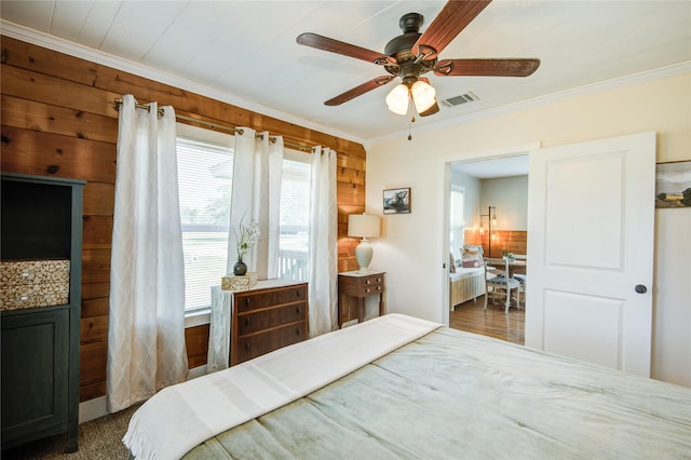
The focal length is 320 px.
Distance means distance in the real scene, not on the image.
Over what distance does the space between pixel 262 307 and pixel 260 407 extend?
5.02 feet

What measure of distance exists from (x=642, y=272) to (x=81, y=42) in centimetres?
413

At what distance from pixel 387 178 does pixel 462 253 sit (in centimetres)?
302

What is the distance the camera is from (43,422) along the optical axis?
5.66 ft

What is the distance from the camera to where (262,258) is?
3029mm

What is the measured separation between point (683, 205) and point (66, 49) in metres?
4.27

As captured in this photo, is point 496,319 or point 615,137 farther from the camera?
point 496,319

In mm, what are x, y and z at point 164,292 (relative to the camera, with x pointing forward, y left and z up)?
(2395, 1361, -467)

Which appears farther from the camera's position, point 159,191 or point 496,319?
point 496,319

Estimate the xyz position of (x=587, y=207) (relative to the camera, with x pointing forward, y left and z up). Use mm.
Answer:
(2529, -1927, 176)

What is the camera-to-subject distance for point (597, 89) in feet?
8.32

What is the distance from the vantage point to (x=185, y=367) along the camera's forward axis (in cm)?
248

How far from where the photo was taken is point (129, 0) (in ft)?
5.49

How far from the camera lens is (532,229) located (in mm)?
2842

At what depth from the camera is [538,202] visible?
2793mm

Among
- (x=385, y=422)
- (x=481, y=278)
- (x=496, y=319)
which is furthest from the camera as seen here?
(x=481, y=278)

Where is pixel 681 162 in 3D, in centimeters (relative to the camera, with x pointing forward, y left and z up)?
(224, -236, 47)

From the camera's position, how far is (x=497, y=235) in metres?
7.51

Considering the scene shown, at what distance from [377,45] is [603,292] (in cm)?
248

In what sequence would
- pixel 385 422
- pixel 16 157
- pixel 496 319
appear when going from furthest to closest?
1. pixel 496 319
2. pixel 16 157
3. pixel 385 422

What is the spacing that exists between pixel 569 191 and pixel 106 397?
3.80 m

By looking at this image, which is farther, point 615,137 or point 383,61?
point 615,137

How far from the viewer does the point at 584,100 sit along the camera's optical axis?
2617 mm
